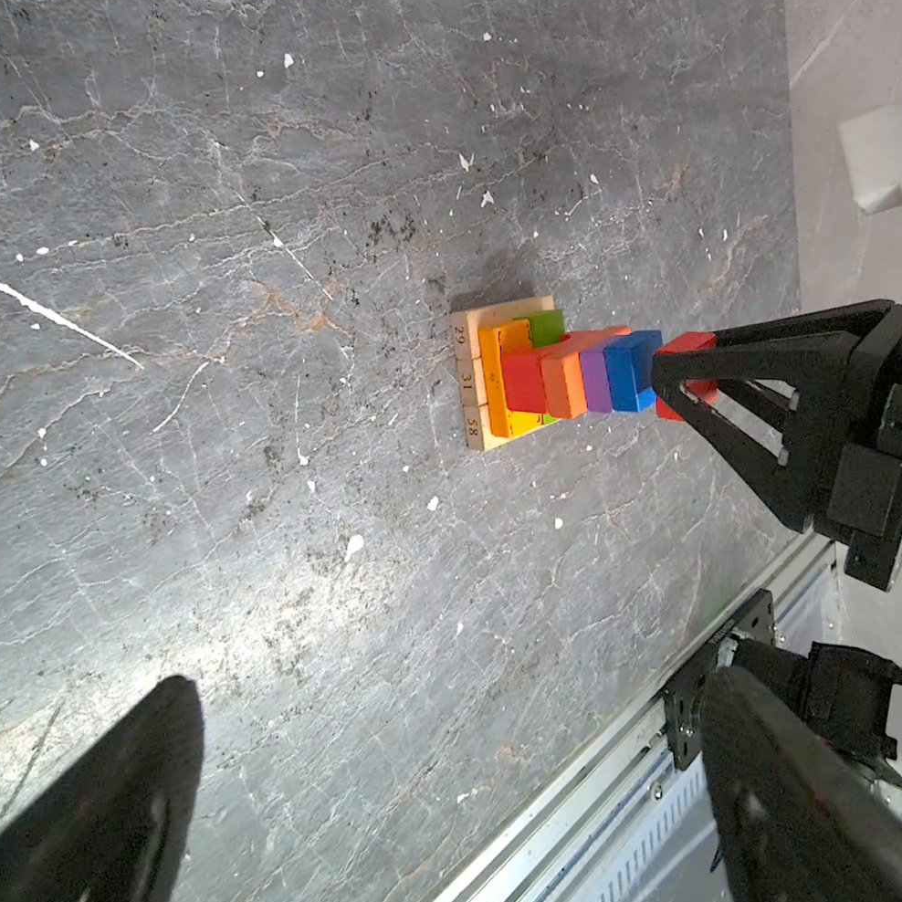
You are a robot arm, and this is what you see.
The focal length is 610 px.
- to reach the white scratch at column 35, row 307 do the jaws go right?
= no
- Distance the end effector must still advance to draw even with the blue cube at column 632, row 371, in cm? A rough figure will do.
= 19
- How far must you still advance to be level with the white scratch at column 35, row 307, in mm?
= 141
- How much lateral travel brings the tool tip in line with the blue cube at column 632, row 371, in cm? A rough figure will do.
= 8 to the right
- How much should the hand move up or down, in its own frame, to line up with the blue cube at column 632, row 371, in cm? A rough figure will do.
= 4 down
